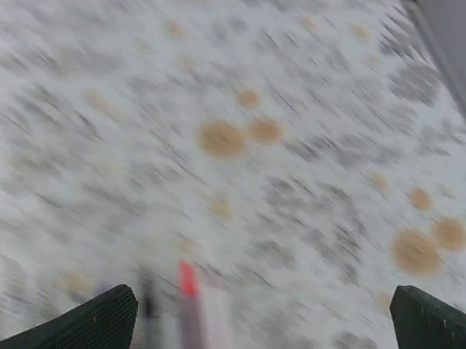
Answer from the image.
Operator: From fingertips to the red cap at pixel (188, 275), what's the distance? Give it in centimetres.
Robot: 17.2 cm
